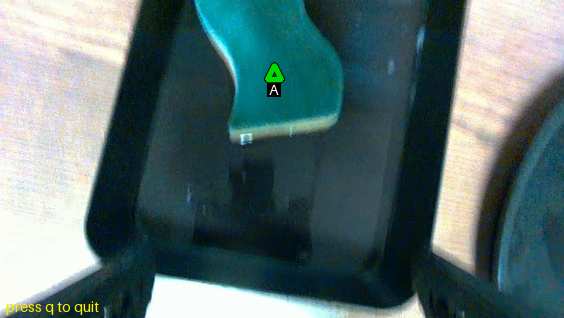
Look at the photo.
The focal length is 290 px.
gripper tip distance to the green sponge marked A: 11.1 centimetres
